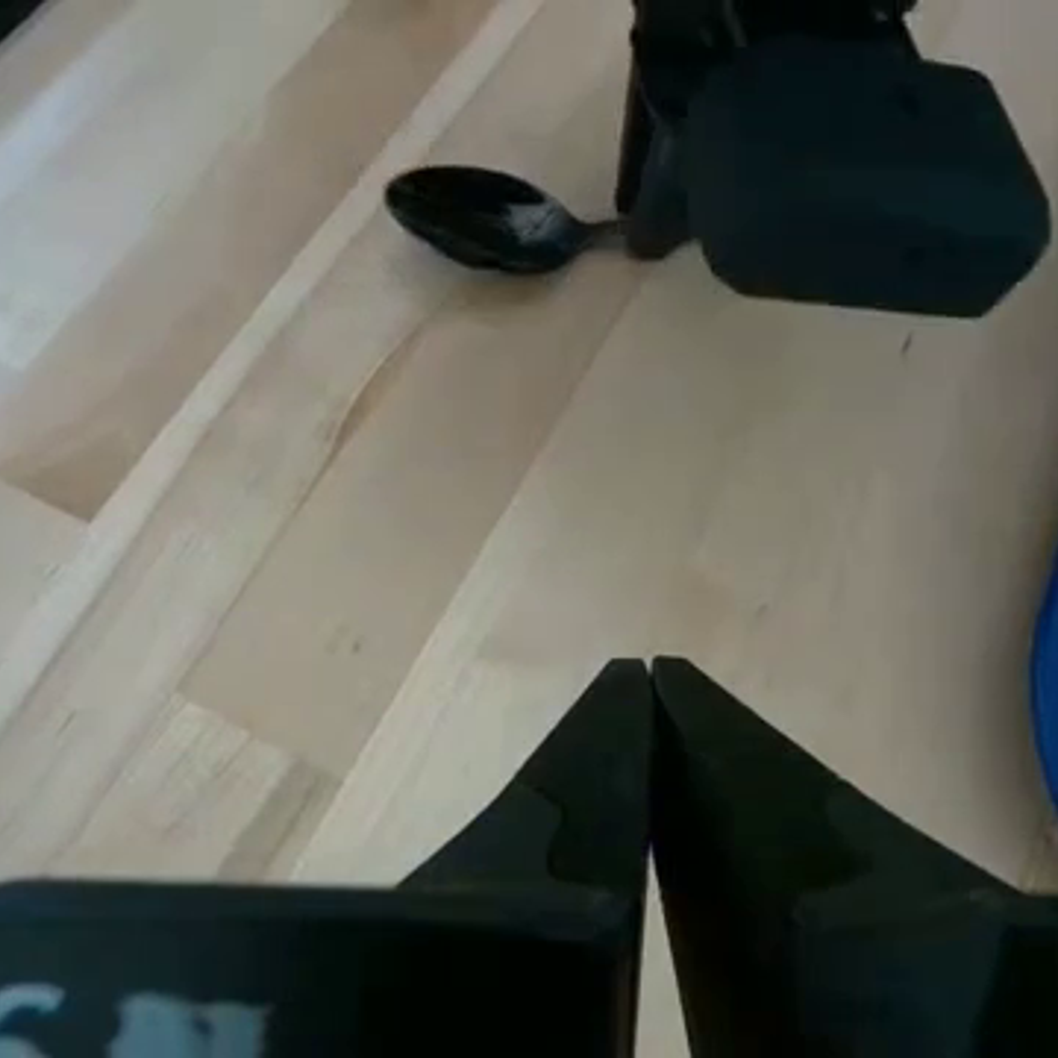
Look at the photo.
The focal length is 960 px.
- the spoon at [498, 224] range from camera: 264 millimetres
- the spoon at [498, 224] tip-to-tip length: 57 millimetres
